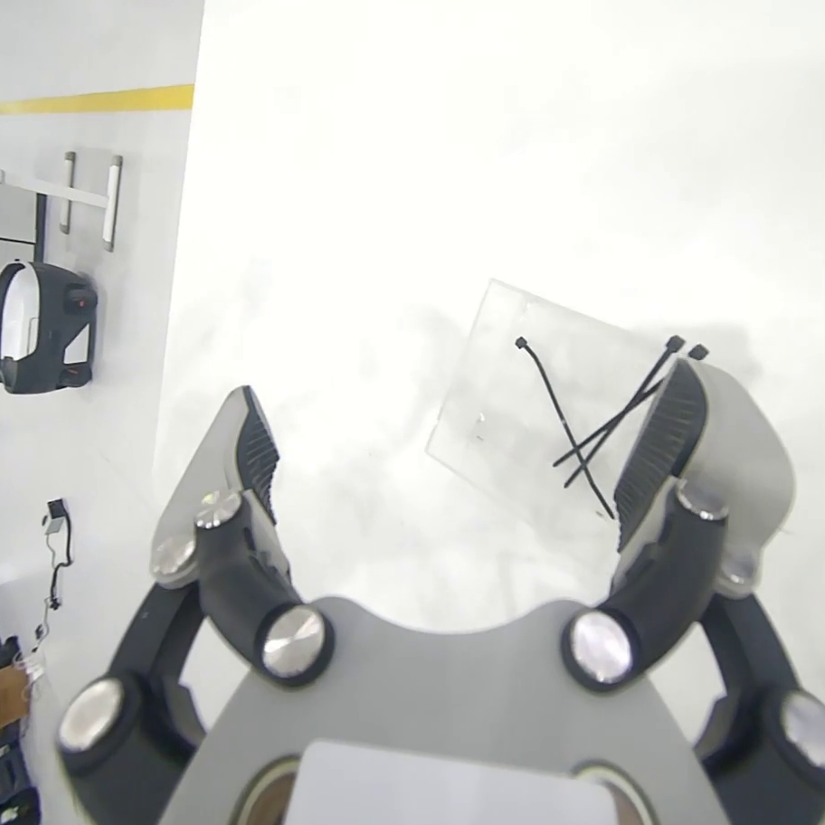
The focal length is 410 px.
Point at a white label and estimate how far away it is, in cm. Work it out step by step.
Pixel: (438, 801)
Opposite edges: (289, 804), (640, 804)
Size in the image = 640 − 289 = 351 px
Actual size ≈ 3.8 cm
Distance from the camera = focal length × actual size ÷ size in the image = 410 × 3.8 ÷ 351 = 4.4 cm
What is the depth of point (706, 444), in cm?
8.0
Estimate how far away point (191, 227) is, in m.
0.39
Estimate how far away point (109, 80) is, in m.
2.07
